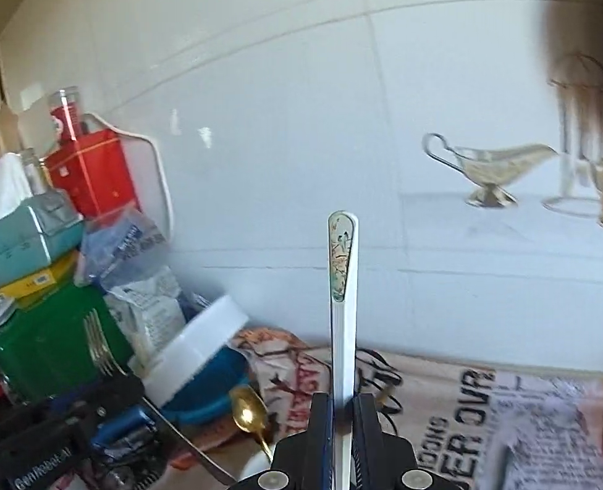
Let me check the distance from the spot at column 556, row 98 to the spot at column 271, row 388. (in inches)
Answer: The spot at column 271, row 388 lies at a distance from the spot at column 556, row 98 of about 20.6 in.
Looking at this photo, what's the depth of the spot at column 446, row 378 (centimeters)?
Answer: In camera coordinates, the spot at column 446, row 378 has a depth of 44.1 cm.
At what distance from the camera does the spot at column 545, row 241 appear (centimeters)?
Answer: The distance between the lens and the spot at column 545, row 241 is 33.6 cm.
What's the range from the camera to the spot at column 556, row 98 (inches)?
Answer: Relative to the camera, the spot at column 556, row 98 sits at a depth of 10.9 in.
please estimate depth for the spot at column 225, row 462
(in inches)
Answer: The distance between the lens and the spot at column 225, row 462 is 16.8 in.
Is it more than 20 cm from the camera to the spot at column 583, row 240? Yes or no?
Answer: Yes.
